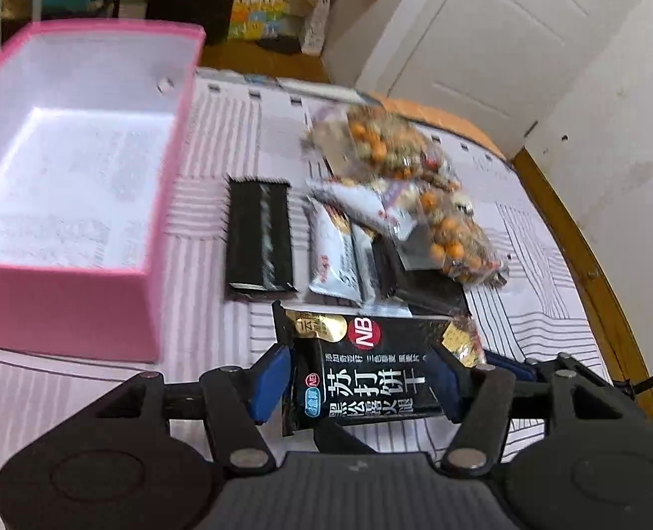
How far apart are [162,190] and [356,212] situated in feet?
0.613

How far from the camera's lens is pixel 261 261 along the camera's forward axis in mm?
281

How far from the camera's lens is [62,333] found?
0.167 m

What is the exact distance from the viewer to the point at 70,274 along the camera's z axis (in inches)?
5.06

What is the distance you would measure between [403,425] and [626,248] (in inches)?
57.72

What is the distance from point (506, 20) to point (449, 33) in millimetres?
241

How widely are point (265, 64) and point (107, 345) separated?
57.15 inches

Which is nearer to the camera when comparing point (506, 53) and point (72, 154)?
point (72, 154)

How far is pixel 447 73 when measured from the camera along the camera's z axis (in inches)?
49.29

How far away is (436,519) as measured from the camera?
4.5cm

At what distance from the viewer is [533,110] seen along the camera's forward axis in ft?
4.702

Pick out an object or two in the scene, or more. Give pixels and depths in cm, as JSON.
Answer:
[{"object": "black bar", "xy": [259, 236], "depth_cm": 29.4}, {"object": "black soda cracker pack", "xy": [366, 370], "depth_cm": 14.7}, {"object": "open pink box", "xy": [52, 301], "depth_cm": 14.1}, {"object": "white door", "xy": [490, 32], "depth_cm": 109.6}, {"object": "striped pink-and-white cloth", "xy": [212, 335], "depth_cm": 24.3}]

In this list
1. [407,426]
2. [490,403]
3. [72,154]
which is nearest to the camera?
[490,403]

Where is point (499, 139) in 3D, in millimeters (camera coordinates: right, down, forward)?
(815, -606, 1578)

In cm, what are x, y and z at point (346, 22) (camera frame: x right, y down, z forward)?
(6.4, -100.6, 131.0)

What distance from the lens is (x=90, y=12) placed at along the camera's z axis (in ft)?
3.005

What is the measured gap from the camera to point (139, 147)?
31.9 centimetres
